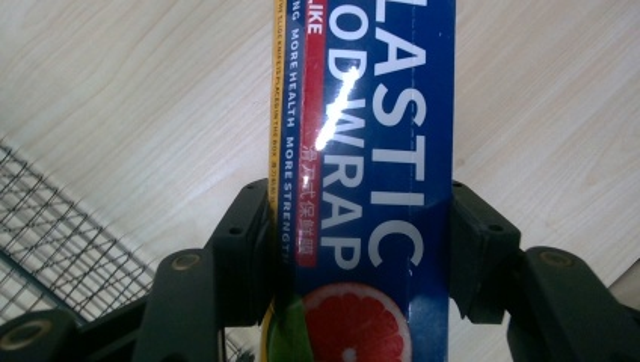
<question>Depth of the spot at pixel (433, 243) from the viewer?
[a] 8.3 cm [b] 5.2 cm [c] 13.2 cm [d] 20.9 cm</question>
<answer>a</answer>
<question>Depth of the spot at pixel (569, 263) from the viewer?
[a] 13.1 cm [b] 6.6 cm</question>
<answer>b</answer>
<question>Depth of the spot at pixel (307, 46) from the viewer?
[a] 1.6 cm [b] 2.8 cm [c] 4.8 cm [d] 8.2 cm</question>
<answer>d</answer>
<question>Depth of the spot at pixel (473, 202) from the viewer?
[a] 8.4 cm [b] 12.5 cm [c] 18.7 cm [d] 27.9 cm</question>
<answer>a</answer>
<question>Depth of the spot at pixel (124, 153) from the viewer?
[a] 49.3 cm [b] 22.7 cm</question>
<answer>b</answer>
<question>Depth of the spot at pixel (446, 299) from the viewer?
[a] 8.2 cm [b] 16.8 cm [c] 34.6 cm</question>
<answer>a</answer>
